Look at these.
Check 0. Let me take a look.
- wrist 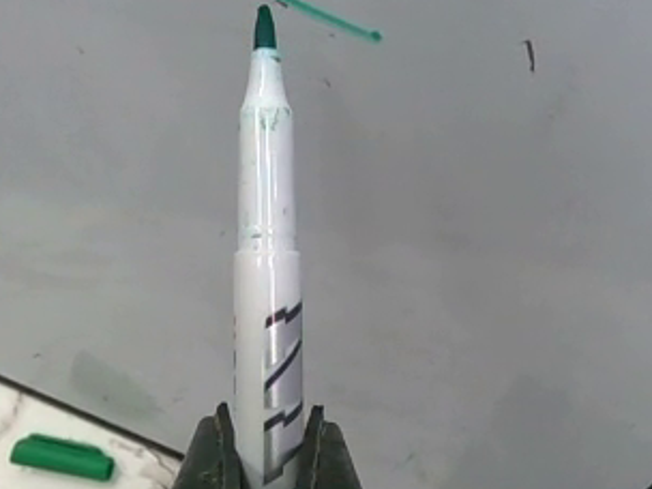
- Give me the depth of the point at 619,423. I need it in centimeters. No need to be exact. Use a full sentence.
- In this image, the depth of the point at 619,423 is roughly 22 centimeters.
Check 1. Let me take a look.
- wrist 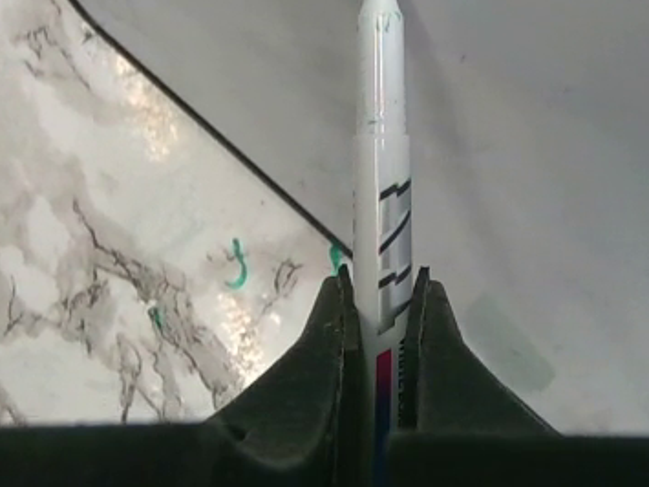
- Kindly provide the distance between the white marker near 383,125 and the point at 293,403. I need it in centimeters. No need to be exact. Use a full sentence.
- distance from the white marker near 383,125 to the point at 293,403 is roughly 5 centimeters
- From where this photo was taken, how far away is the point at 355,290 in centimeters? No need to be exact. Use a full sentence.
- The picture puts the point at 355,290 at a depth of 12 centimeters.
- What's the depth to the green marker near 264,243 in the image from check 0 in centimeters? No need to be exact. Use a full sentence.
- Judging by eye, the green marker near 264,243 in the image from check 0 is 12 centimeters from the camera.
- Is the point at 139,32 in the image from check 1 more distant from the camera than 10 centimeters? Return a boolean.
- true
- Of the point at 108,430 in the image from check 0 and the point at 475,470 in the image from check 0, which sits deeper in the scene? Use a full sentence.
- Given the point at 108,430 in the image from check 0 and the point at 475,470 in the image from check 0, the farther one from the lens is the point at 108,430 in the image from check 0.
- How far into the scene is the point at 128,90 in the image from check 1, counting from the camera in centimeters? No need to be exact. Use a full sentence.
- The range from the camera to the point at 128,90 in the image from check 1 is 27 centimeters.
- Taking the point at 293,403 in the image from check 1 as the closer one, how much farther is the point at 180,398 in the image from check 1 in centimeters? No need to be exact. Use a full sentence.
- The camera's distance to the point at 180,398 in the image from check 1 is greater than its distance to the point at 293,403 in the image from check 1 by 19 centimeters.
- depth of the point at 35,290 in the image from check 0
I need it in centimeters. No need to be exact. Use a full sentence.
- The picture puts the point at 35,290 in the image from check 0 at a depth of 29 centimeters.
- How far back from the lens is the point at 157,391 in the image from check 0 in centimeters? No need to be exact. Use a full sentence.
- The camera's distance to the point at 157,391 in the image from check 0 comes out to 32 centimeters.
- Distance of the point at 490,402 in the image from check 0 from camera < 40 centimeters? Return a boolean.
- true
